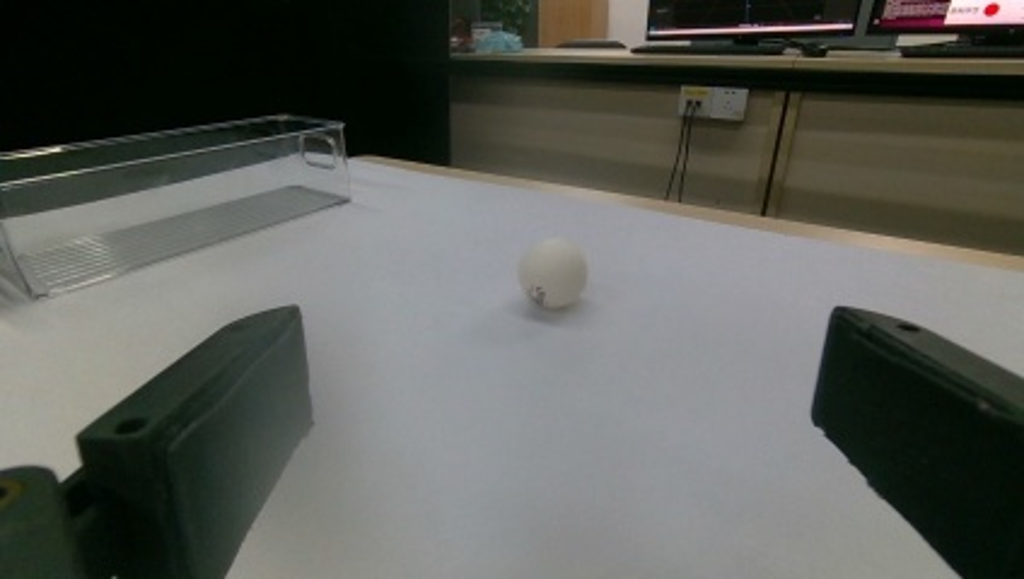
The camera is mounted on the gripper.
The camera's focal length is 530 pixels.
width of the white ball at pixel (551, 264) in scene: 3.6 cm
